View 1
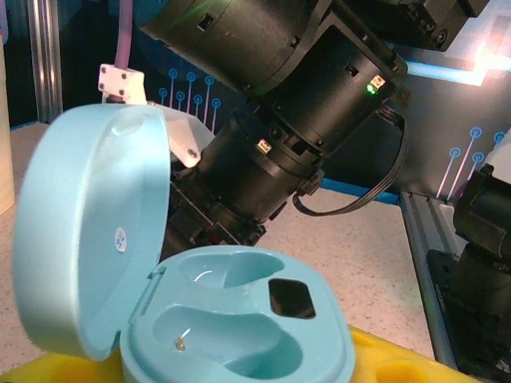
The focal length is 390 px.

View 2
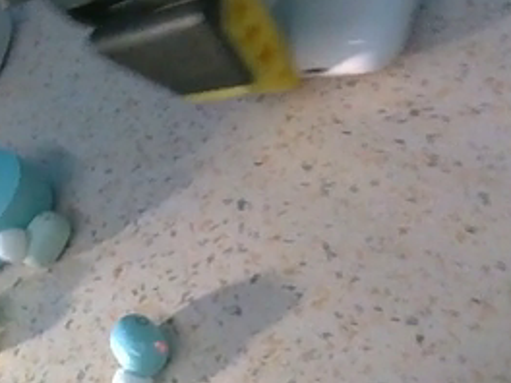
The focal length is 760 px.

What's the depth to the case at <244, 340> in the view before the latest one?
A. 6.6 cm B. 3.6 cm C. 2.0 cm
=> A
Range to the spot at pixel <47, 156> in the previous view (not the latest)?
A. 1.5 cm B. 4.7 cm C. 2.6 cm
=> B
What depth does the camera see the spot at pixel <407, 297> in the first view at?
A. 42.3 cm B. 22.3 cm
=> A
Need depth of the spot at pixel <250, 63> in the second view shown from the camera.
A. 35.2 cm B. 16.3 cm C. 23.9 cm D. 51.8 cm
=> C
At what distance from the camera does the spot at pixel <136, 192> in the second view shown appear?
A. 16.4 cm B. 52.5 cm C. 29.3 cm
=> C
